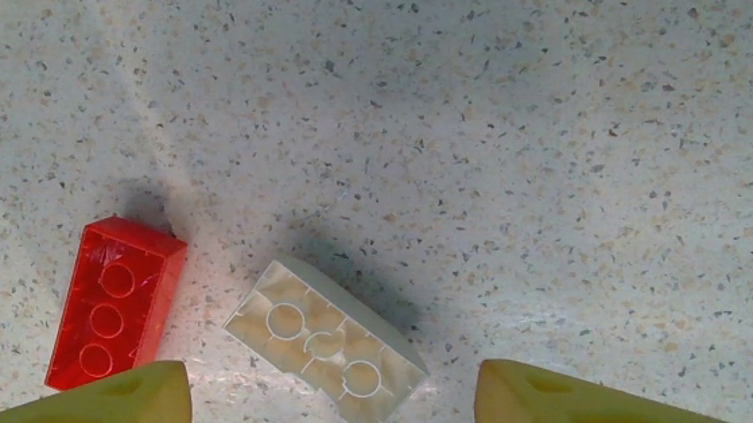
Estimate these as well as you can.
**Which direction would be a mistaken instruction for sliding from the red lego at <128, 267> over to the long cream-white plastic brick at <297, 319> in this image, left or right?
A) left
B) right**
A

**Is the horizontal gap from the red lego at <128, 267> to the left edge bigger than half the image width?
A) no
B) yes**
A

